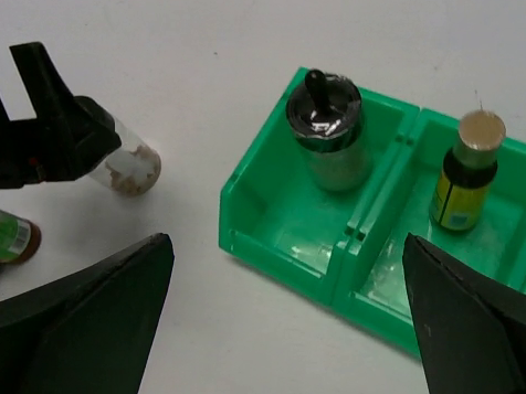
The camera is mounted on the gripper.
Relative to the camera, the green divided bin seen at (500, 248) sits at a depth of thirty-eight centimetres.
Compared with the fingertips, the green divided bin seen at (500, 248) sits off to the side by eighteen centimetres right.
